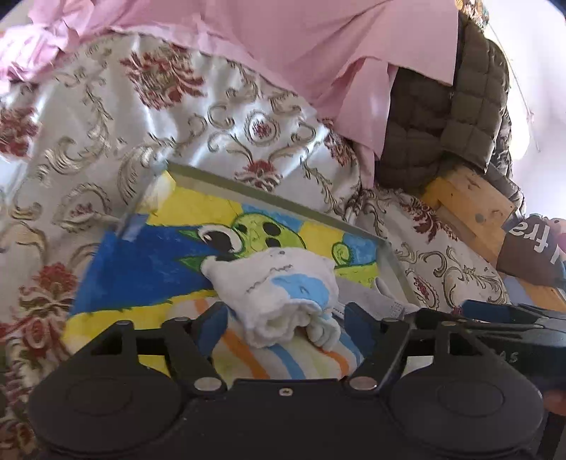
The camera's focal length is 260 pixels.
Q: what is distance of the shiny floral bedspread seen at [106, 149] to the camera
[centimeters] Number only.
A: 24.4
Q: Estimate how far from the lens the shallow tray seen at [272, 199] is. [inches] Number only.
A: 13.9
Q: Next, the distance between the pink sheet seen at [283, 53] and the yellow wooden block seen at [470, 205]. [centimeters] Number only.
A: 68.1
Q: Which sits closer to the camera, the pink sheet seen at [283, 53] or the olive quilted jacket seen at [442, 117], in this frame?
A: olive quilted jacket
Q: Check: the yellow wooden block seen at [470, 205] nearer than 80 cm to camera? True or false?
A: true
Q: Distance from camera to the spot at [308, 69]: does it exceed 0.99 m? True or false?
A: false
